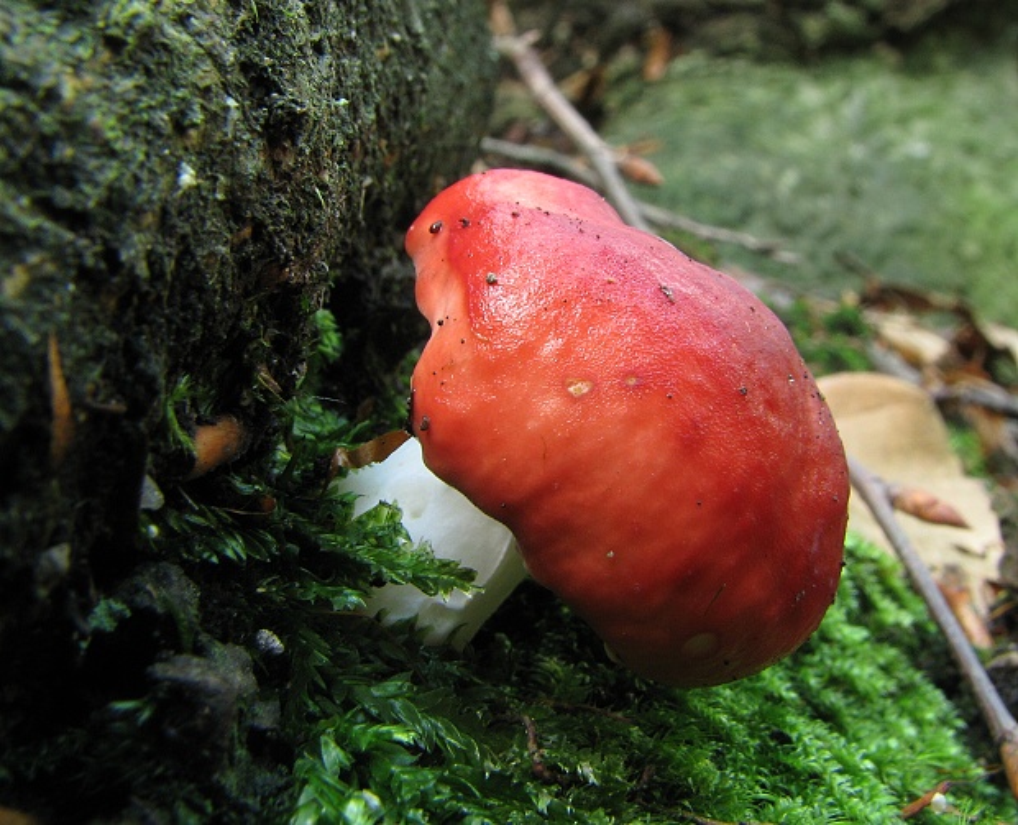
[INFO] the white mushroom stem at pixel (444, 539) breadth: 1.7 cm
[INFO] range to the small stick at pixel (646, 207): 22.4 cm
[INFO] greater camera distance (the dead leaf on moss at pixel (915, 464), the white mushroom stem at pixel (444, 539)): the dead leaf on moss
